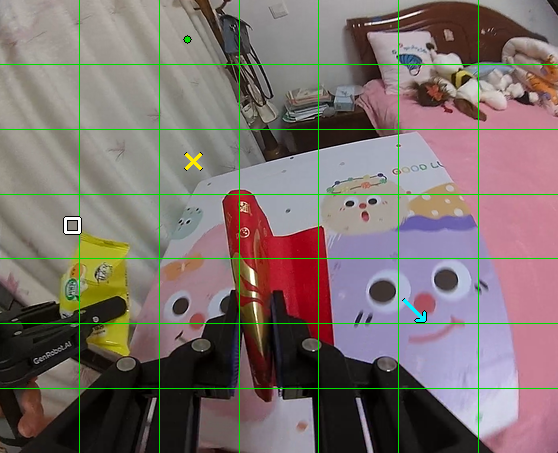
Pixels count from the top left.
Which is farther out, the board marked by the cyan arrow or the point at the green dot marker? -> the point at the green dot marker
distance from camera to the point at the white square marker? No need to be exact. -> about 39 centimetres
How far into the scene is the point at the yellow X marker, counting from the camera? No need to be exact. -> about 80 centimetres
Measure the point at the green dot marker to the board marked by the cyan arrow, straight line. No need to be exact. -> about 129 centimetres
